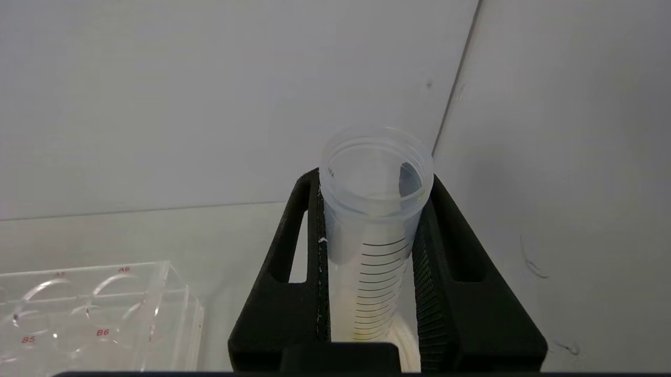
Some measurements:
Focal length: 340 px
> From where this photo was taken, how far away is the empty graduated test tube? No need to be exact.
10 cm.
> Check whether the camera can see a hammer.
No.
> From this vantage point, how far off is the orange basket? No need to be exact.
No orange basket visible.
